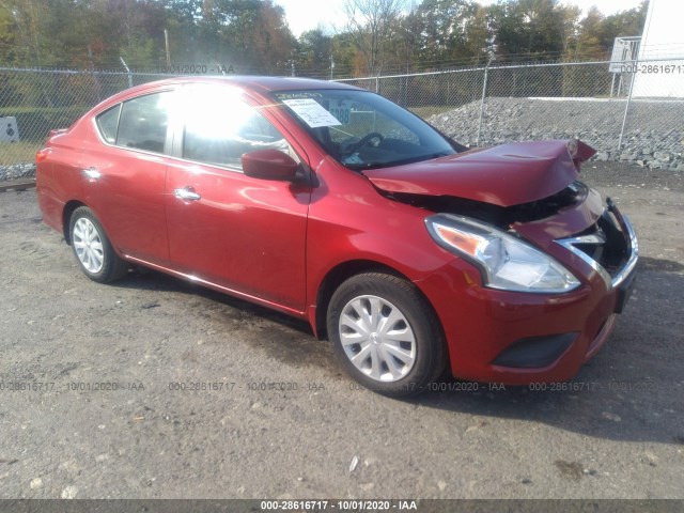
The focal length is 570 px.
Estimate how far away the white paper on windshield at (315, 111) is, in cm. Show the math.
Edge pixels: (282, 101), (341, 125)
Actual size ~ 40.4 cm
Size in pixels = sqrt((341 - 282)**2 + (125 - 101)**2) = 64 px
Depth = focal length * actual size / size in pixels = 570 * 40.4 / 64 = 359.8 cm
